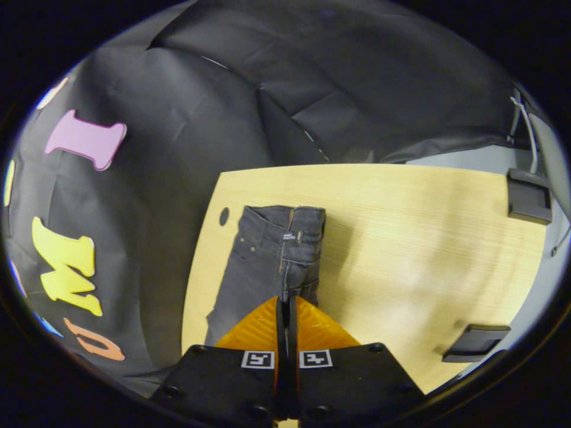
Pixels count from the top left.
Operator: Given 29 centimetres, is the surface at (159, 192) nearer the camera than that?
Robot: no
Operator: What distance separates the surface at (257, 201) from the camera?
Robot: It's roughly 39.0 centimetres from the lens.
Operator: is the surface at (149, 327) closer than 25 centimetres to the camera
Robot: no
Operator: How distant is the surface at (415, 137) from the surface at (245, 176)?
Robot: Just about 87.2 centimetres.
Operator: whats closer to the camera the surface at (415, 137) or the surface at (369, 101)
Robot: Pretty sure it's the surface at (369, 101).
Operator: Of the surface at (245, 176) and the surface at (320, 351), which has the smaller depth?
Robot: the surface at (320, 351)
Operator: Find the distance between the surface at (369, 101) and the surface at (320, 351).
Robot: About 88.7 centimetres apart.
